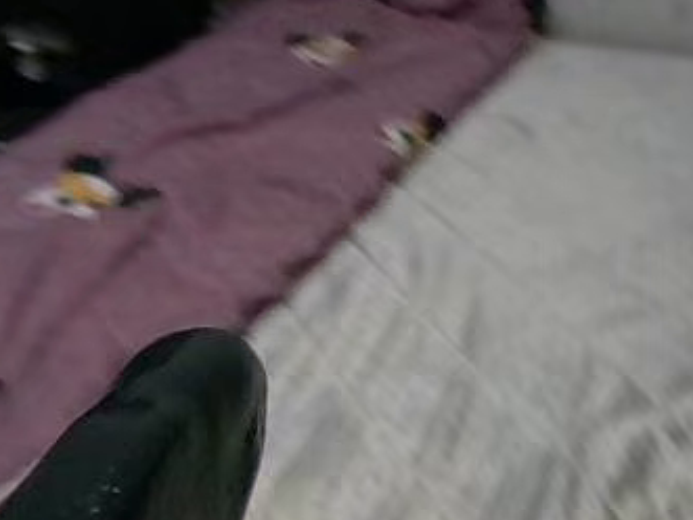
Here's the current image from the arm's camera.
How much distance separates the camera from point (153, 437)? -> Estimated at 7.5 cm.
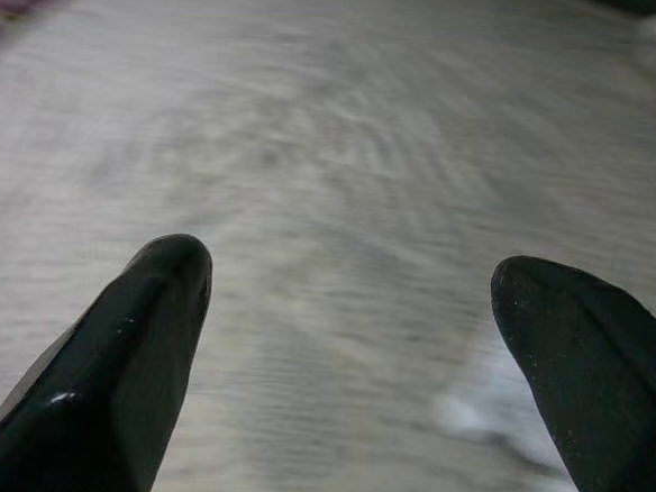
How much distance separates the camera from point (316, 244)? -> Estimated at 34.2 cm.
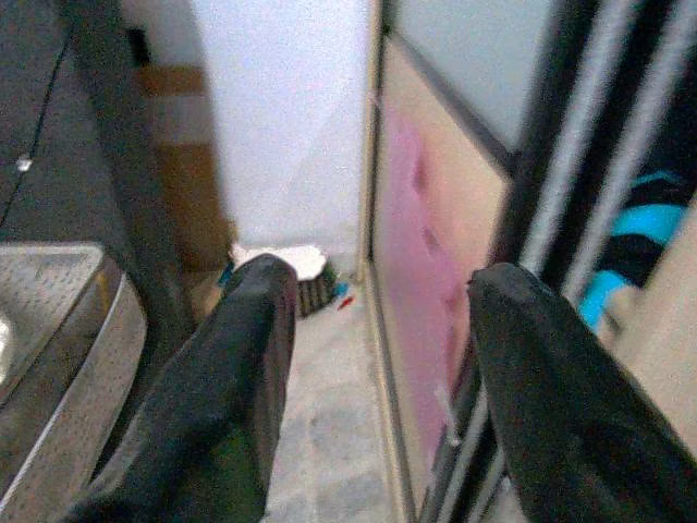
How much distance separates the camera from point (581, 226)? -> Estimated at 29.0 cm.
